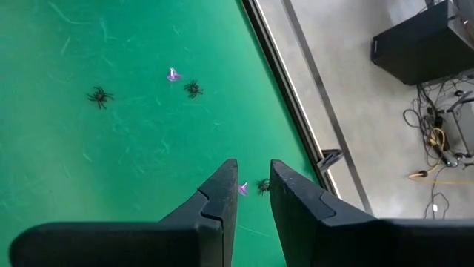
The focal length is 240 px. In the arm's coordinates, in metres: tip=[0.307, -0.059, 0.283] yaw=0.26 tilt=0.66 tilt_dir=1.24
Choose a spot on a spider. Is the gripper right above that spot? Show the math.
Spider: pixel (264, 185)
Where the gripper would land: (167, 175)
Offset right in the image ≈ 0.179 m
Offset up in the image ≈ -0.017 m
Image right, in the arm's axes = (cos(yaw), sin(yaw)) = (cos(0.26), sin(0.26)) = (0.966, 0.257)
Image up, in the arm's axes = (-sin(yaw), cos(yaw)) = (-0.257, 0.966)
Move = offset right · image right + offset up · image up = 0.179 · (0.966, 0.257) + (-0.017) · (-0.257, 0.966) = (0.177, 0.030) m
Goal = tip + move = (0.307, -0.059) + (0.177, 0.030) = (0.484, -0.029) m
Distance to move = √(0.177² + 0.030²) = 0.180 m
Lined up (within 0.02 m)? 0.180 ≥ 0.02, so no
